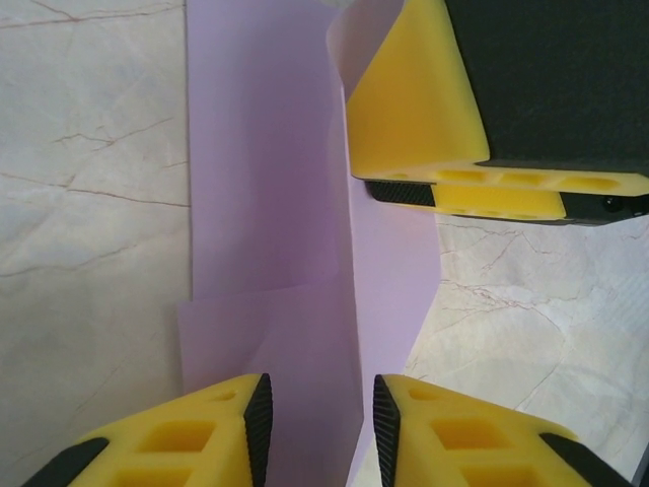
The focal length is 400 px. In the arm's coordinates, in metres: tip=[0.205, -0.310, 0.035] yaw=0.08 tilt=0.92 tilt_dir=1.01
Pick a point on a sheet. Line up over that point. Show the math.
Sheet: at (265, 202)
Spot straight below the gripper: (283, 389)
Offset right in the picture ≈ -0.007 m
Offset up in the picture ≈ 0.051 m
Picture right, in the arm's axes = (cos(yaw), sin(yaw)) = (cos(0.08), sin(0.08)) = (0.997, 0.080)
Picture up, in the arm's axes = (-sin(yaw), cos(yaw)) = (-0.080, 0.997)
Move = offset right · picture right + offset up · picture up = -0.007 · (0.997, 0.080) + 0.051 · (-0.080, 0.997) = (-0.011, 0.050) m
New position = tip + move = (0.205, -0.310) + (-0.011, 0.050) = (0.194, -0.260) m
Length of the move = √((-0.011)² + 0.050²) = 0.051 m
Already lined up (within 0.02 m)? 0.051 ≥ 0.02, so no
